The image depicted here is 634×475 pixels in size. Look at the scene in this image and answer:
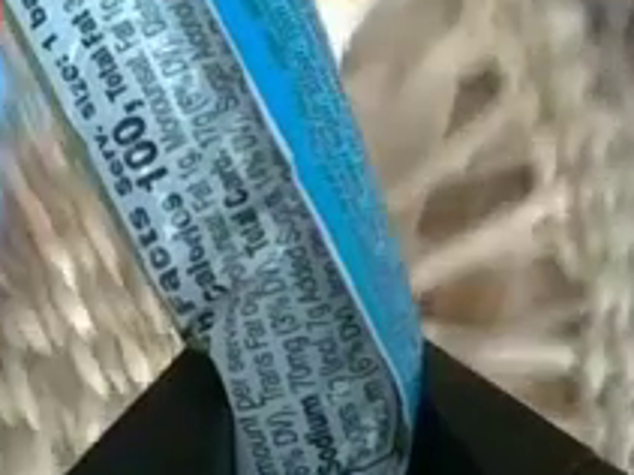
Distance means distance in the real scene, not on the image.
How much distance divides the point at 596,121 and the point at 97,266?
0.289 ft

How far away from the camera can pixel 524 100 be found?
0.169 meters

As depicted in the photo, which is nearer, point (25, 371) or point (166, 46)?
point (166, 46)

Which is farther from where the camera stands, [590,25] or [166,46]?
[590,25]

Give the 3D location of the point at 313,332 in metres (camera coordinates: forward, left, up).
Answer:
(0.086, 0.001, -0.008)

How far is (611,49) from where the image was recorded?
17.0 centimetres

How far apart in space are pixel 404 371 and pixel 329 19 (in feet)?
0.299

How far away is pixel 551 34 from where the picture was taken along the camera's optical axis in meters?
0.169

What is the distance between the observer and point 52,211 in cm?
16.2

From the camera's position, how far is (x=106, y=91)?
0.087 m

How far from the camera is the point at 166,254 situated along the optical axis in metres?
0.087

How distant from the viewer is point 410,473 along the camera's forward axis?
0.290 ft

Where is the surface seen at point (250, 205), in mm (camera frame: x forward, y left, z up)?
(86, 6, 3)

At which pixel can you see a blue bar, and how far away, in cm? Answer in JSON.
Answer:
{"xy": [226, 232], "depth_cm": 8.6}

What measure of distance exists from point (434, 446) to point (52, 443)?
10.1 centimetres

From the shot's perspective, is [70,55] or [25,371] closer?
[70,55]

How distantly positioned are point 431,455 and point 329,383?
0.034ft

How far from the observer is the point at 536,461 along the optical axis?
0.076 m
